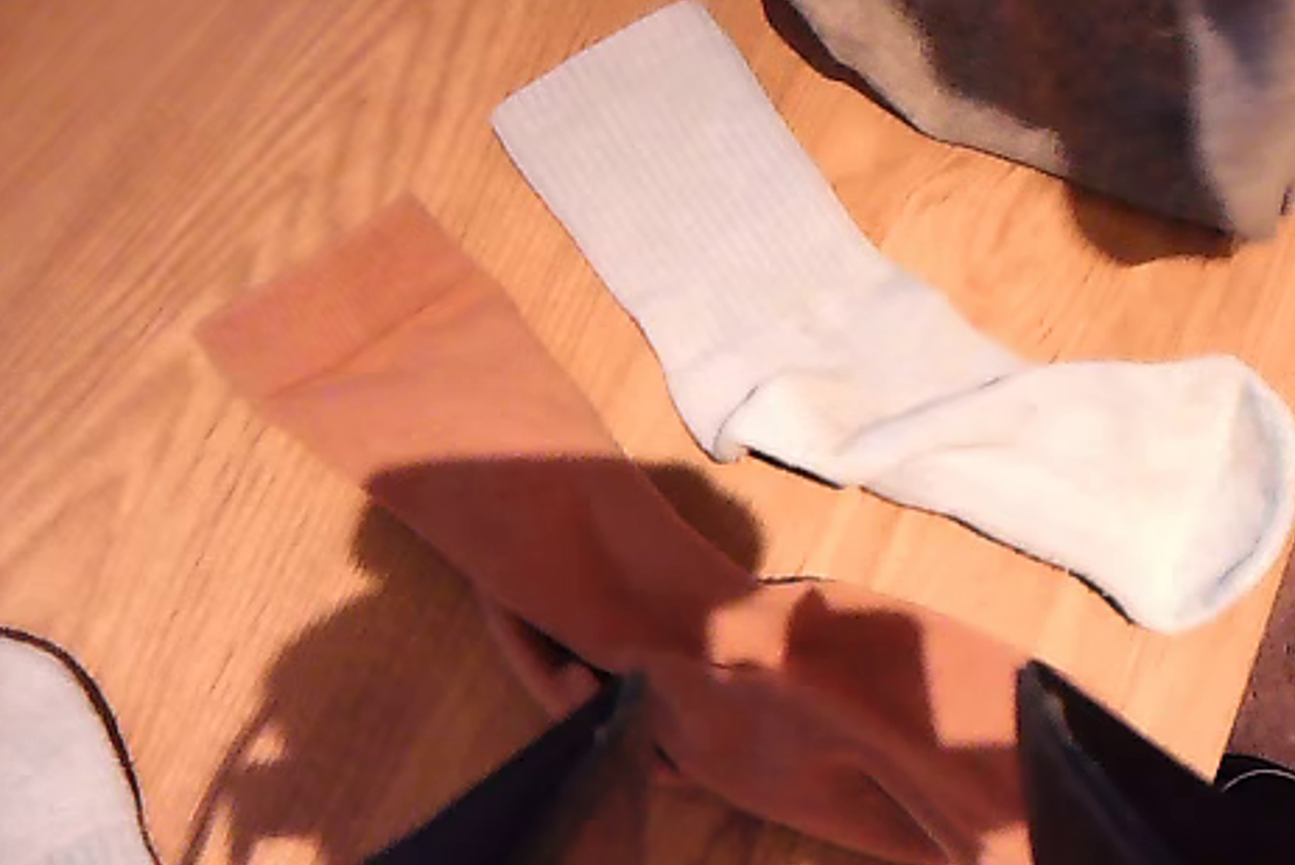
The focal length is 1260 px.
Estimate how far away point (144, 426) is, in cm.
33.0
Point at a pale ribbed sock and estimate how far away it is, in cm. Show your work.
Pixel: (809, 354)
Endpoints: (509, 100), (1247, 587)
Size in pixels = sqrt((1247 - 509)^2 + (587 - 100)^2) = 884 px
Actual size: about 23.3 cm
Distance = focal length * actual size / size in pixels = 1260 * 23.3 / 884 = 33.2 cm
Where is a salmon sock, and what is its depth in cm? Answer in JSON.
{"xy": [834, 709], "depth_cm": 28.7}
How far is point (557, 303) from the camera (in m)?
0.345
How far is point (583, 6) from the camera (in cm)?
38.0
